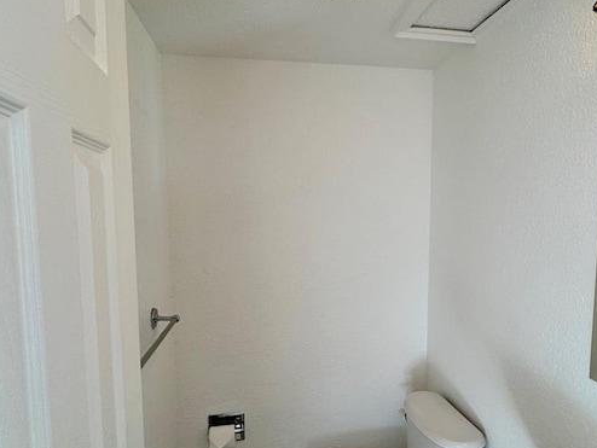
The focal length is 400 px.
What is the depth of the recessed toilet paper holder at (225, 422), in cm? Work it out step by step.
Endpoints: (207, 427), (245, 427)
Physical span ~ 17.9 cm
Span in the image = 245 - 207 = 38 px
Distance from the camera = focal length * physical span / span in the image = 400 * 17.9 / 38 = 188.4 cm
